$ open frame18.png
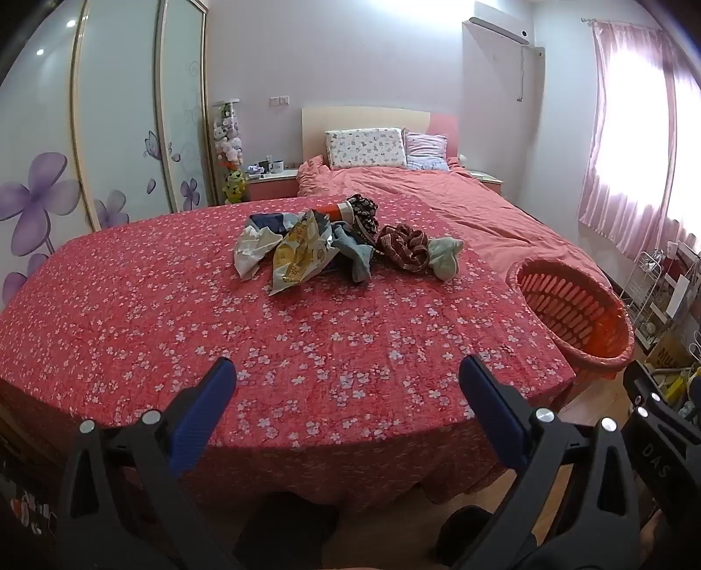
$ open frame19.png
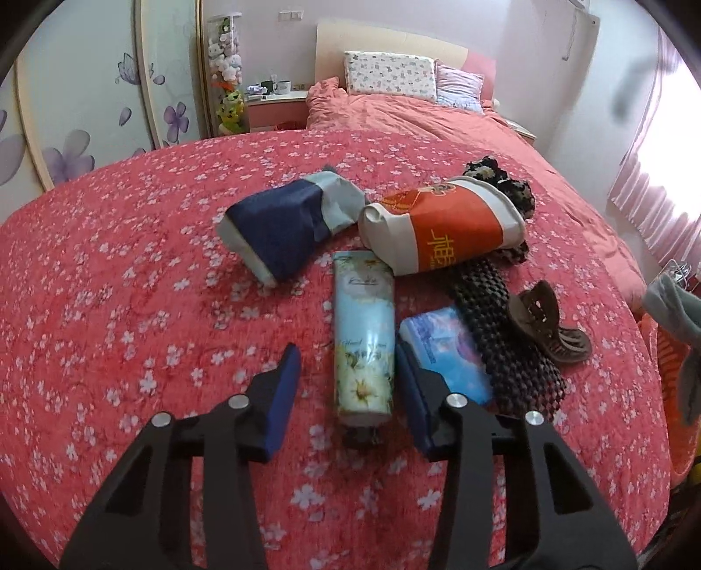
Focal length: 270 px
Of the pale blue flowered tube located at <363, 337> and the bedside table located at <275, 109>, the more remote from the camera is the bedside table.
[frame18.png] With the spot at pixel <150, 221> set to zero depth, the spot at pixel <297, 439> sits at -387 mm.
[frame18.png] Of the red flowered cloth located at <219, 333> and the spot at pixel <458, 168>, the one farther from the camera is the spot at pixel <458, 168>.
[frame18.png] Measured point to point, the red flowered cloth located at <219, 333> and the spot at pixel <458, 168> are 2515 mm apart.
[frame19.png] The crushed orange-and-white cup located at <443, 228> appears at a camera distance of 132 mm.
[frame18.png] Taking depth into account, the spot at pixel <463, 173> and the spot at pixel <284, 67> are 1845 mm apart.
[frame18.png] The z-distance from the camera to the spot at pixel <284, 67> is 1706 mm.
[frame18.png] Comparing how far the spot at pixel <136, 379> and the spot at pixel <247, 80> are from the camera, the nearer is the spot at pixel <136, 379>.
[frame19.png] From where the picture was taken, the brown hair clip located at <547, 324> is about 105 mm away.
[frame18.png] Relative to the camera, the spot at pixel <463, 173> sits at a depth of 2062 mm.
